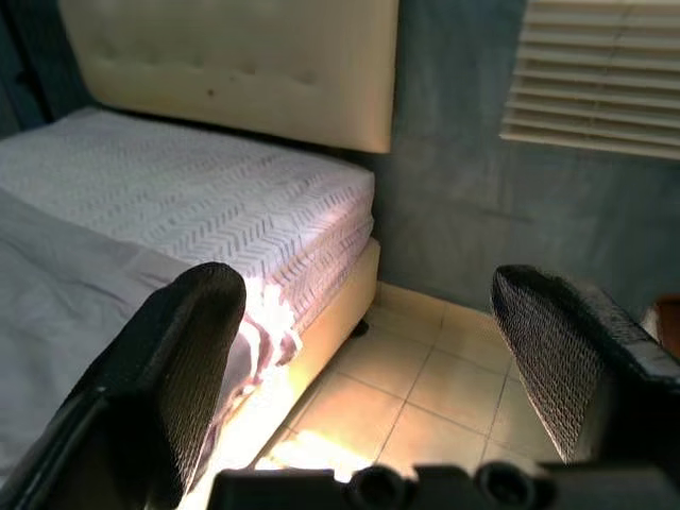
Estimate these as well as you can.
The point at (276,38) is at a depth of 906 mm.
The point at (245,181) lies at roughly 907 mm from the camera.
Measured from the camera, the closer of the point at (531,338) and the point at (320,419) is the point at (531,338).
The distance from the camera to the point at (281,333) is 623 mm.
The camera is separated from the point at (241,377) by 561 mm.
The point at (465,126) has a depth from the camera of 901 mm.
